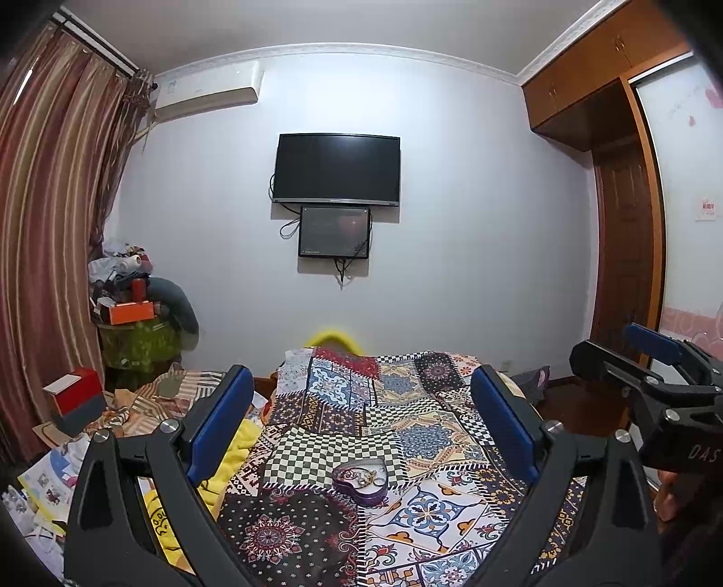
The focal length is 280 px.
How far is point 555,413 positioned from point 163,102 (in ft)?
11.701

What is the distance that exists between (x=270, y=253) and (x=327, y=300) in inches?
17.28

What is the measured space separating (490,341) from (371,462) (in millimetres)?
1527

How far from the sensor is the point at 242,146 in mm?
1470

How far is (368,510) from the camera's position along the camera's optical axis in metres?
0.337

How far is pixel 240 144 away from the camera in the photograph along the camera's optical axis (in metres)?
1.467

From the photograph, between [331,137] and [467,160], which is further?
[467,160]

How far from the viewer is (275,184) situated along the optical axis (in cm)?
145.3

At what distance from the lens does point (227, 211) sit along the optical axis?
151.4 centimetres

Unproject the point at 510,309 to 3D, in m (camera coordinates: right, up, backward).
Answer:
(1.009, -0.125, -1.696)

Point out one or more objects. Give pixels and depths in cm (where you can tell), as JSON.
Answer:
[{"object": "patchwork bedspread", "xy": [406, 416], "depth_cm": 65.2}, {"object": "TV", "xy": [338, 170], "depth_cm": 146.5}, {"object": "purple heart-shaped jewelry box", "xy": [361, 480], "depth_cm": 39.2}, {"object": "cluttered green stand", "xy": [135, 339], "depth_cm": 110.7}, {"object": "wooden wardrobe", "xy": [623, 253]}, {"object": "yellow blanket", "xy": [226, 456]}]

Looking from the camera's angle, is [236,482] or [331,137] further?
[331,137]

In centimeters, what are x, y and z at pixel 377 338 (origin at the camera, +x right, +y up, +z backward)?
(9.1, -28.9, -166.3)

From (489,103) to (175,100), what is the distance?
2.249 metres

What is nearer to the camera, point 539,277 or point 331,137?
point 331,137

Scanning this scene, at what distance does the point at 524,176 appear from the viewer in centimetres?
159.3

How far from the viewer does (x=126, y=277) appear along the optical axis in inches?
44.35

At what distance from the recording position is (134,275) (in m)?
1.148
